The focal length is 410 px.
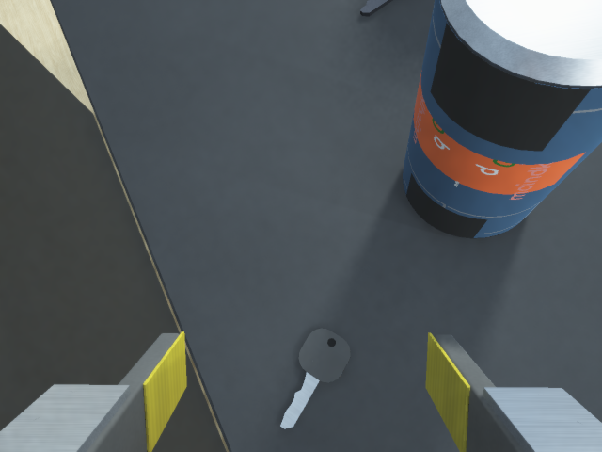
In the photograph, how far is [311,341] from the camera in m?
0.197

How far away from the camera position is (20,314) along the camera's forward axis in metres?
0.583

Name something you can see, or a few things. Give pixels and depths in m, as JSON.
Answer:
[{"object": "can", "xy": [502, 109], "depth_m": 0.112}, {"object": "key", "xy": [317, 368], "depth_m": 0.192}]

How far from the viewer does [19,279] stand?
0.621 meters

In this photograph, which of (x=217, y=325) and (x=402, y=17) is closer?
(x=217, y=325)

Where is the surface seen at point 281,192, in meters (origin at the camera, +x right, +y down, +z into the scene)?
(-0.011, -0.019, 0.229)

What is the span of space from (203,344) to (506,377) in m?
0.142

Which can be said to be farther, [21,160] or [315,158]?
[21,160]

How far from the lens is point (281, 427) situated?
186 millimetres

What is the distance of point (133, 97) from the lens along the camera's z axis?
26.8 cm

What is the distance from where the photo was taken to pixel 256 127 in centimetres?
24.6

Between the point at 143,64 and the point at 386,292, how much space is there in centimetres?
21.7

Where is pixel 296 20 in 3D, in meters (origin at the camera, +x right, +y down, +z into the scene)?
(-0.003, -0.135, 0.270)

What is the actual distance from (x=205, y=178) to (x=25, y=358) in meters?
0.485

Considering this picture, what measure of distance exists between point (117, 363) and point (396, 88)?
725 millimetres

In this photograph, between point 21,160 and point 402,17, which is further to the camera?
point 21,160

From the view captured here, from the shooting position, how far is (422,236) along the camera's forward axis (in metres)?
0.209

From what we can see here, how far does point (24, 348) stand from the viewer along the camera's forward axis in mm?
558
